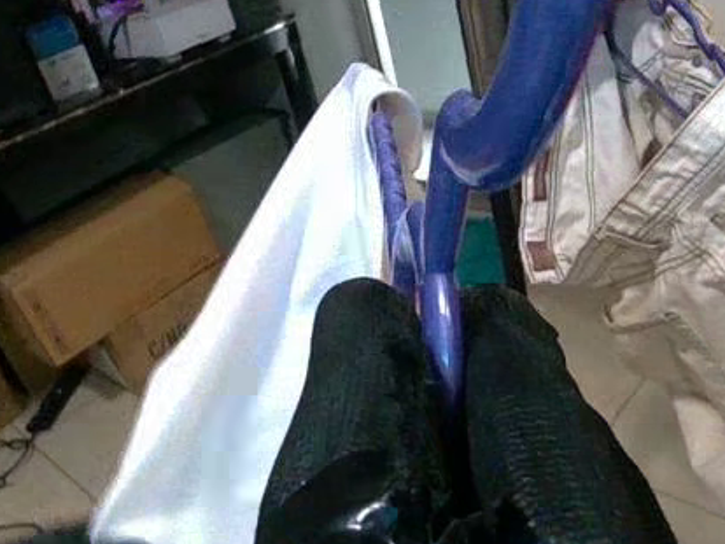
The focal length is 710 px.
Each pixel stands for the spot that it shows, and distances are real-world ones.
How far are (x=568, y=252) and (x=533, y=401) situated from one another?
65.3cm

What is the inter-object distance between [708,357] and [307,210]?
46.9 centimetres

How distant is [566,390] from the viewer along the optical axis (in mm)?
71

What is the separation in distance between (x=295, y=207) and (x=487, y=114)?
4.64 inches

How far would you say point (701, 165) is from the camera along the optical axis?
1.464 feet

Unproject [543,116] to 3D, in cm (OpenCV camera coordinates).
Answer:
(1.6, -1.4, 6.1)

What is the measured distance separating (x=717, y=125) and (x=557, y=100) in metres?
0.429

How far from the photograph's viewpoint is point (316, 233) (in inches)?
6.90

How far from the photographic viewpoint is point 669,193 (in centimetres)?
47.1

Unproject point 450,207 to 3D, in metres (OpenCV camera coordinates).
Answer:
(0.010, -0.007, 0.078)

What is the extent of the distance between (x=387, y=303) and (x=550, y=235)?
25.37 inches

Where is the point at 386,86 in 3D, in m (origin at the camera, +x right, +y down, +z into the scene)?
(0.006, -0.047, 0.177)

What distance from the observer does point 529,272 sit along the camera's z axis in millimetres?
682

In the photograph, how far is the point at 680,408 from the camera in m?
0.669

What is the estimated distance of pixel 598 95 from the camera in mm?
662

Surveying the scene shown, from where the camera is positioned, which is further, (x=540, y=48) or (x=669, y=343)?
(x=669, y=343)

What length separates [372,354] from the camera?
7.3cm

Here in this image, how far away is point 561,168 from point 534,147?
0.661 m

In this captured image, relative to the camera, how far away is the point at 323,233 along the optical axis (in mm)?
174
